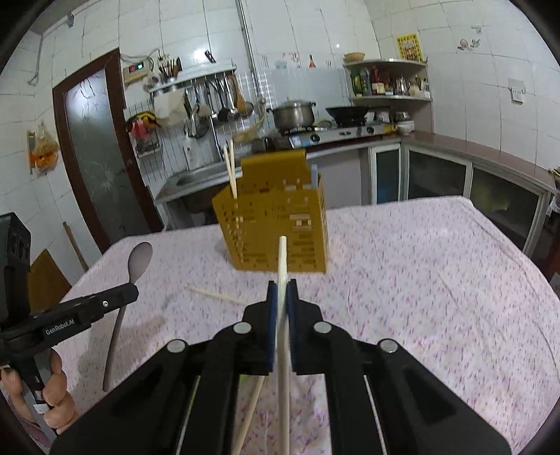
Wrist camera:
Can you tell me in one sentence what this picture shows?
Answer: A kitchen with white tiled walls, hanging utensils and pots on a counter is seen behind a table with a patterned white cloth, a yellowish container and some long thin sticks, with a black gripper reaching in from the edges.
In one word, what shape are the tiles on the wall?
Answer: Rectangular
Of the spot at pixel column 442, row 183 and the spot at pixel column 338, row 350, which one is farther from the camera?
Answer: The spot at pixel column 442, row 183 is further away.
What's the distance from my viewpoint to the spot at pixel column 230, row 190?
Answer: I'd estimate 33.6 cm.
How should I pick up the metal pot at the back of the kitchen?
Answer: Hold it level by its handles with both hands, and check first that it isn't hot.
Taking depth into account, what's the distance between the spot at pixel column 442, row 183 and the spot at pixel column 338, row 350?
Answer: Best guess: 143.9 cm.
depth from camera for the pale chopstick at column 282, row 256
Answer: The pale chopstick at column 282, row 256 sits about 13.8 cm away.
